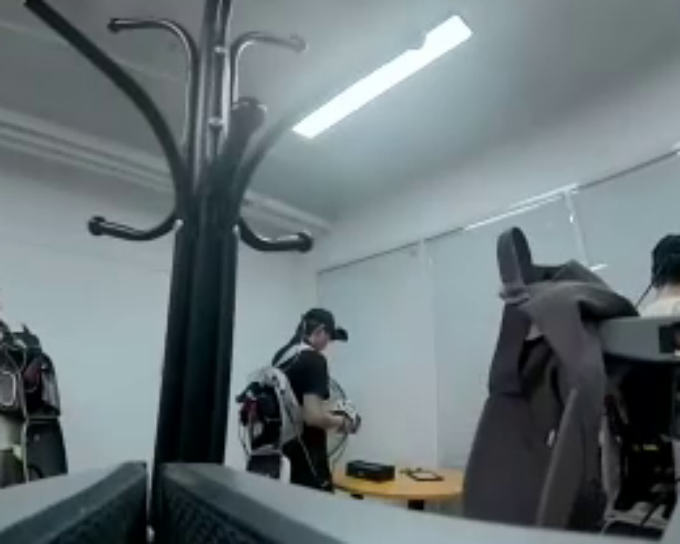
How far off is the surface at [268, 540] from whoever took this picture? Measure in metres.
0.07 m.
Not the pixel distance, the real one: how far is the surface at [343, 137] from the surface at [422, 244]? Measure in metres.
1.28 m.
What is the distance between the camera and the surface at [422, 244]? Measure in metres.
3.41 m.
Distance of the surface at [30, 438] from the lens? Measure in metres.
1.16 m.
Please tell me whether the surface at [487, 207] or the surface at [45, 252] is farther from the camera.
The surface at [487, 207].
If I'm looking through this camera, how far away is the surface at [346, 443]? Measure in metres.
3.25 m.
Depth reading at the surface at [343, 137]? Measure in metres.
3.85 m.
